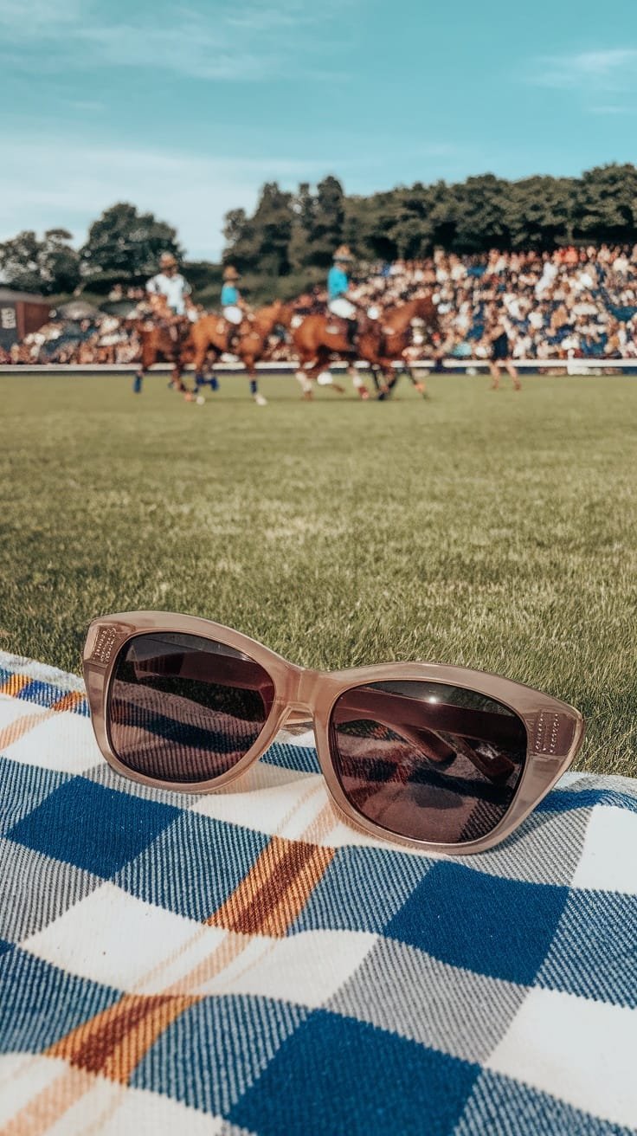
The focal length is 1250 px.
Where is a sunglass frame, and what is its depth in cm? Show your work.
Location: (318, 706)
Opposite edges: (83, 662), (570, 761)
Size in the image = sqrt((570 - 83)^2 + (761 - 662)^2) = 497 px
Actual size ≈ 14.0 cm
Depth = focal length * actual size / size in the image = 1250 * 14.0 / 497 = 35.2 cm
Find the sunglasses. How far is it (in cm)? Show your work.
Location: (357, 717)
Opposite edges: (84, 676), (557, 775)
Size in the image = sqrt((557 - 84)^2 + (775 - 676)^2) = 483 px
Actual size ≈ 13.6 cm
Depth = focal length * actual size / size in the image = 1250 * 13.6 / 483 = 35.2 cm
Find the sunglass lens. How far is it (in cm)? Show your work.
Location: (427, 758)
Opposite edges: (330, 731), (517, 783)
Size in the image = sqrt((517 - 330)^2 + (783 - 731)^2) = 194 px
Actual size ≈ 5.3 cm
Depth = focal length * actual size / size in the image = 1250 * 5.3 / 194 = 34.1 cm
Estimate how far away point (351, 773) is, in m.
0.352
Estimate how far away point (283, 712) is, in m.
0.362
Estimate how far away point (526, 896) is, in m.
0.317
